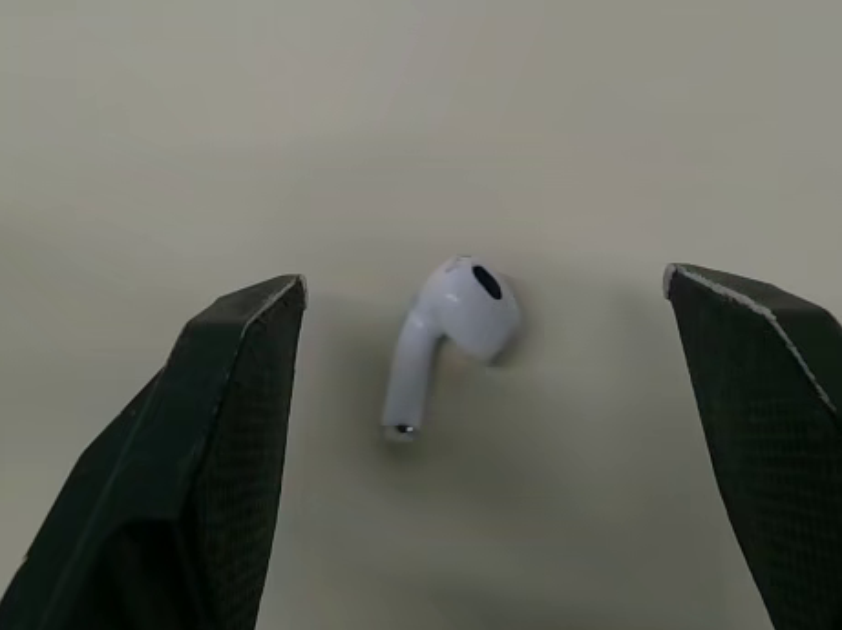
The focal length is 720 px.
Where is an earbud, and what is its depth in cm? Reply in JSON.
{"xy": [455, 316], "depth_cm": 10.7}
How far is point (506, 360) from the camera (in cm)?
11.1
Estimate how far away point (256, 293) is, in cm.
8.9
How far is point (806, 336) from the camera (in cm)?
7.1
